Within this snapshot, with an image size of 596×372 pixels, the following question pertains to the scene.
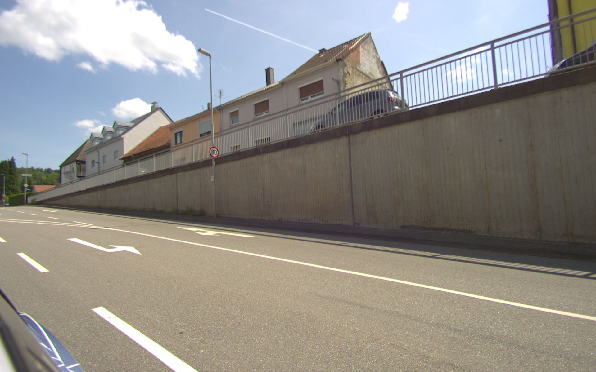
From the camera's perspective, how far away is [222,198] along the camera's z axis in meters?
15.6

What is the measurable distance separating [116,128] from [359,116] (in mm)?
40880

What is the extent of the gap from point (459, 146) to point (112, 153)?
45331mm

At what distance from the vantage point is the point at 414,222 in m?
9.21

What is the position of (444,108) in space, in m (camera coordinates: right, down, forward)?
(4.23, -2.08, 8.65)

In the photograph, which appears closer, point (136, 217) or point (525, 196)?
point (525, 196)

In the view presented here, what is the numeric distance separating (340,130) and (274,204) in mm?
4271

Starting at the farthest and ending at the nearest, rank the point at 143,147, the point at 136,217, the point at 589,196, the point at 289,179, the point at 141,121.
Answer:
the point at 141,121 > the point at 143,147 > the point at 136,217 > the point at 289,179 > the point at 589,196

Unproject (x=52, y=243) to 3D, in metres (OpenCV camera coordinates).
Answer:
(-7.31, 1.72, 9.41)

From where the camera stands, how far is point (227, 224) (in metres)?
13.4

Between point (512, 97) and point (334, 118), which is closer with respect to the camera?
point (512, 97)

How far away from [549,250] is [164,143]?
113ft

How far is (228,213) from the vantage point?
15194 millimetres

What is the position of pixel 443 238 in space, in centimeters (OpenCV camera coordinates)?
(385, 133, 793)

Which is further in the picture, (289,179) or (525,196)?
(289,179)

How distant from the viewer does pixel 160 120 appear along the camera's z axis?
147 ft

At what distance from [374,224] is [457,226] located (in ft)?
8.07

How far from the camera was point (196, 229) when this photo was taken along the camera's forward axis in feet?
38.9

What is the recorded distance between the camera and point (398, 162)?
31.5ft

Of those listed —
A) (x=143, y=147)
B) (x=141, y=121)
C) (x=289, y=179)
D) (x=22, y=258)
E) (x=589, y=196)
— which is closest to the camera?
(x=589, y=196)

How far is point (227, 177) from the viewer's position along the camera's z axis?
15279 millimetres

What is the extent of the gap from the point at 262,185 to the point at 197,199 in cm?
527

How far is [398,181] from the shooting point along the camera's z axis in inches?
378
